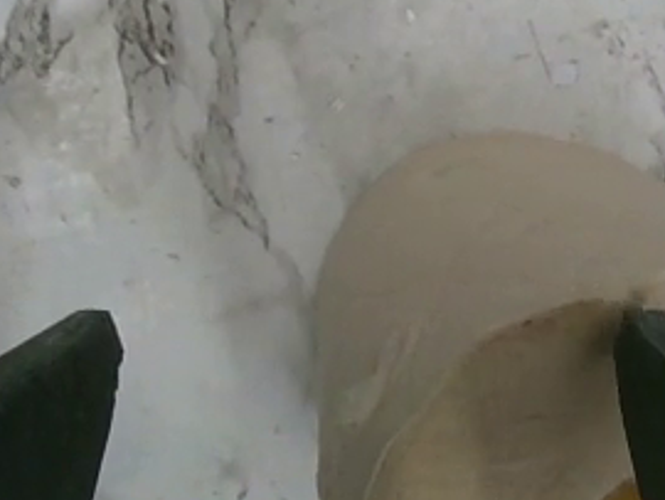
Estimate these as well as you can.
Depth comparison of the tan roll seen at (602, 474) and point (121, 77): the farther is point (121, 77).
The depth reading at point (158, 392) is 26.5 cm.
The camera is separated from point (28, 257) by 24.9 cm.
